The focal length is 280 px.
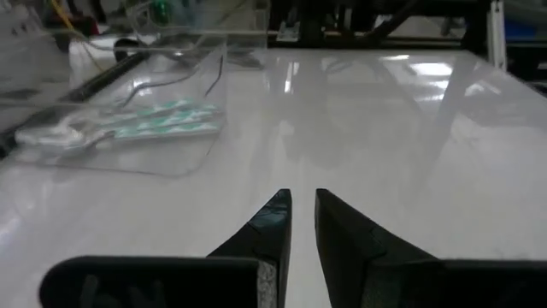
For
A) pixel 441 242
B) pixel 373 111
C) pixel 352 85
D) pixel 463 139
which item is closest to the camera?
pixel 441 242

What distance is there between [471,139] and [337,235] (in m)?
0.354

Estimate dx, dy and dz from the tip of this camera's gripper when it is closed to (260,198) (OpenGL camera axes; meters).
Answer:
(-0.025, -0.023, -0.162)

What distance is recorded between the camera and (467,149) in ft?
1.085

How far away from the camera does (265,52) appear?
0.605 m

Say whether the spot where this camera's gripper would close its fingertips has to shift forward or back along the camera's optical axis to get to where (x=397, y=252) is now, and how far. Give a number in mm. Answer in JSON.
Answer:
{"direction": "back", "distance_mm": 50}

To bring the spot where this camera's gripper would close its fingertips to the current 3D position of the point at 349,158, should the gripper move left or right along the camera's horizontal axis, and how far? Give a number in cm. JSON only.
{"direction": "right", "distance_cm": 7.4}

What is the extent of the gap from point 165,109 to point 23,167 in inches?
6.65

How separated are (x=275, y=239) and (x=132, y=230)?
0.727ft

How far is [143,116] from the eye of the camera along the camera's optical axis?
366mm

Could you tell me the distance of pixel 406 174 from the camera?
0.973ft

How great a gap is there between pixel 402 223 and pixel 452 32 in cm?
62.9

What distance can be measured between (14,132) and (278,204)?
40.4 centimetres

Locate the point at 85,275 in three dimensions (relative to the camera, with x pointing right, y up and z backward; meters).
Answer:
(-0.025, -0.015, -0.035)

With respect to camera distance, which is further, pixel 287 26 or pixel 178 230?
pixel 287 26

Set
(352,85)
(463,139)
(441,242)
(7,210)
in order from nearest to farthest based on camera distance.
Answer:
(441,242) < (7,210) < (463,139) < (352,85)

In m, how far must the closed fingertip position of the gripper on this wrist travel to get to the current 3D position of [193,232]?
0.162

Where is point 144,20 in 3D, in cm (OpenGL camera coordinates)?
(-27.1, 28.0, -56.8)

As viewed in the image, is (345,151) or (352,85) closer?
(345,151)

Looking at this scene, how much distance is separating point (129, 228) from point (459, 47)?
743 millimetres

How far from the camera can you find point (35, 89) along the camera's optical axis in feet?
1.233

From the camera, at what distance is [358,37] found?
640mm

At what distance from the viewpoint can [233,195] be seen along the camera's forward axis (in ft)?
0.902

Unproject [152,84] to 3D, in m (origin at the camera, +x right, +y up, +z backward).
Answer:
(-0.216, 0.126, -0.481)

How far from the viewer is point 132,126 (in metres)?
0.351

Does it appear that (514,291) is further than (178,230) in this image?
No

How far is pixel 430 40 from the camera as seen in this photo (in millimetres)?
641
